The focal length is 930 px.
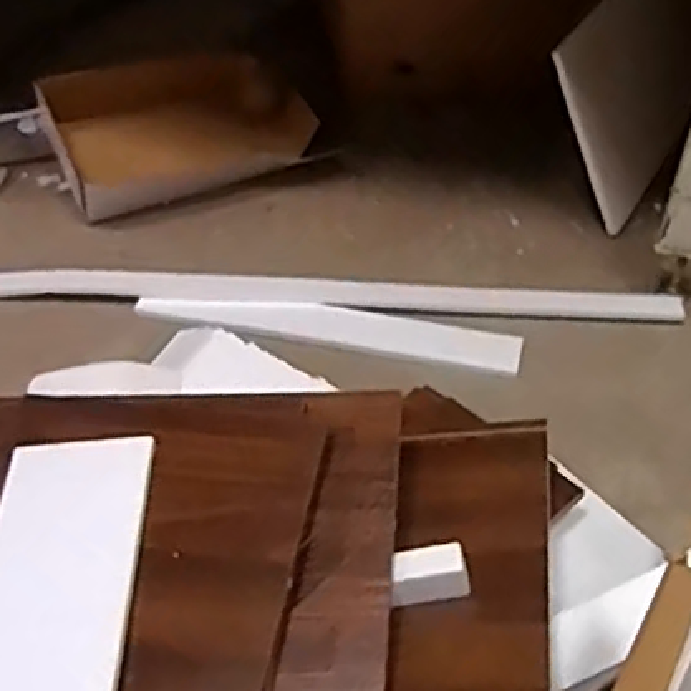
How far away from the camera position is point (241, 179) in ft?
5.223

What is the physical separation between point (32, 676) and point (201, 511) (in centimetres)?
19.2

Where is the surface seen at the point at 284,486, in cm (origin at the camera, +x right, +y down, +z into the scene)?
(-5.6, 13.0, 86.0)

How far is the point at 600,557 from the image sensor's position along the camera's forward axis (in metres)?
0.985

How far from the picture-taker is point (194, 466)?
2.921ft

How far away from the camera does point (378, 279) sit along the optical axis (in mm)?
1431

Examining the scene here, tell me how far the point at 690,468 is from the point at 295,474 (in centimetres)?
53.0

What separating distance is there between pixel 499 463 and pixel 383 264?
22.54 inches

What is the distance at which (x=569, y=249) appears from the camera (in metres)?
1.447

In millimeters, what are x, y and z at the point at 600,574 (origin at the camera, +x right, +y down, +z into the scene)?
(272, 244, 977)

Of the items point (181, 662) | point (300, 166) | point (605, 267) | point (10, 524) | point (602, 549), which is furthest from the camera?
point (300, 166)

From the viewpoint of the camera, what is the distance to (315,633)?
0.797 metres

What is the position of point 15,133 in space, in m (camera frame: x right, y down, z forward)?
(-0.578, -0.372, 1.676)

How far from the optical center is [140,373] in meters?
1.051

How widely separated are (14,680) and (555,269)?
96.5cm

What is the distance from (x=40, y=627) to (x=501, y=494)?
1.426 ft

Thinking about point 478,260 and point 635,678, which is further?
point 478,260

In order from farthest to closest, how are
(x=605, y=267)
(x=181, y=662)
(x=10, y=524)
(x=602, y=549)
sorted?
(x=605, y=267)
(x=602, y=549)
(x=10, y=524)
(x=181, y=662)

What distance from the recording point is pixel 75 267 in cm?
143.8

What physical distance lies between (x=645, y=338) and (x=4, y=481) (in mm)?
856

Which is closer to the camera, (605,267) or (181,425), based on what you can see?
(181,425)

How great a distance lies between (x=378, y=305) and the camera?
4.446 ft

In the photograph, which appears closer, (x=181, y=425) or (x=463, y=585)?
(x=463, y=585)
